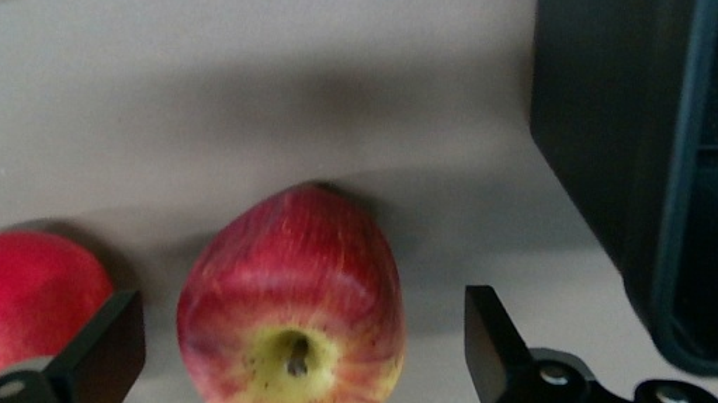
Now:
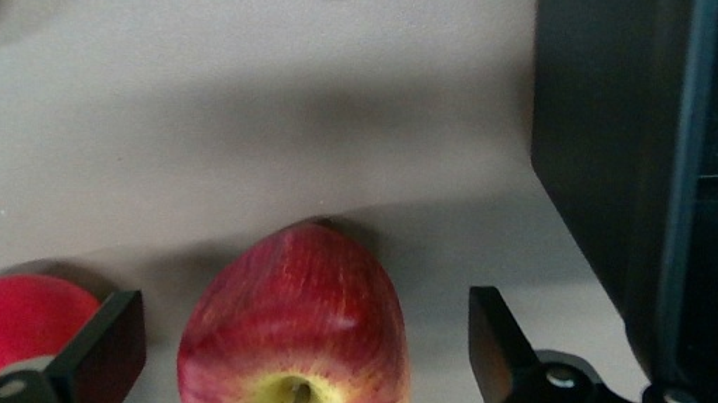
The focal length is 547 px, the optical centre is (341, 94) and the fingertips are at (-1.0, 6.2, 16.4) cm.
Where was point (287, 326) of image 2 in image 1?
[286, 280]
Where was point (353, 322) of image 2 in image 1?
[351, 277]
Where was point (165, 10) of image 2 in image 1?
out of view
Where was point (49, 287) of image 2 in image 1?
[51, 245]
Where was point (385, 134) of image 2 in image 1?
[385, 100]
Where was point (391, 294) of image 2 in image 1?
[388, 255]
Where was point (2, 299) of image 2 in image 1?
[3, 255]
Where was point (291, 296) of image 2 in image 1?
[290, 252]
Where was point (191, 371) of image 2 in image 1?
[191, 323]
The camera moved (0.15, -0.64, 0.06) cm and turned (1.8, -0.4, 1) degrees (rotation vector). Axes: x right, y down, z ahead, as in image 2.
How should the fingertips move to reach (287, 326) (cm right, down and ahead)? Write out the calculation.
Same point in image 1: (286, 280)
Lens distortion: small
With the camera's turn undone = (286, 280) rotated by (-1.8, 0.4, -1) degrees = (293, 300)
Disparity in y = 300 - 326 = -26 px
Pixels from centre = 300 - 94 = 206 px
Depth = (focal length · move down - pixels from centre · move ahead) / disparity = (547 · (-0.64) - 206 · 0.06) / (-26) = (-350.08 - 12.36) / (-26) = -362.44 / (-26) = 13.9 cm
Right of the camera = (x - centre x) · depth / focal length = (287 - 341) · 13.9 / 547 = -1.4 cm
Down from the camera = (y - centre y) · depth / focal length = (326 - 94) · 13.9 / 547 = 5.9 cm
Offset = (right, down, depth) - fingertips = (-1.4, 5.9, 13.9) - (-1.0, 6.2, 16.4) = (-0.4, -0.3, -2.5) cm
If I closed now, would that point be between the fingertips? yes
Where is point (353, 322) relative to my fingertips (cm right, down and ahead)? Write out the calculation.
Same point in image 1: (351, 277)
Lens distortion: small
With the camera's turn undone = (351, 277) rotated by (-1.8, 0.4, -1) degrees = (358, 296)
Disparity in y = 296 - 322 = -26 px
Pixels from centre = 296 - 94 = 202 px
Depth = (focal length · move down - pixels from centre · move ahead) / disparity = (547 · (-0.64) - 202 · 0.06) / (-26) = (-350.08 - 12.12) / (-26) = -362.2 / (-26) = 13.9 cm
Right of the camera = (x - centre x) · depth / focal length = (353 - 341) · 13.9 / 547 = 0.3 cm
Down from the camera = (y - centre y) · depth / focal length = (322 - 94) · 13.9 / 547 = 5.8 cm
Offset = (right, down, depth) - fingertips = (0.3, 5.8, 13.9) - (-1.0, 6.2, 16.4) = (1.3, -0.4, -2.5) cm
If I closed now, would that point be between the fingertips? yes
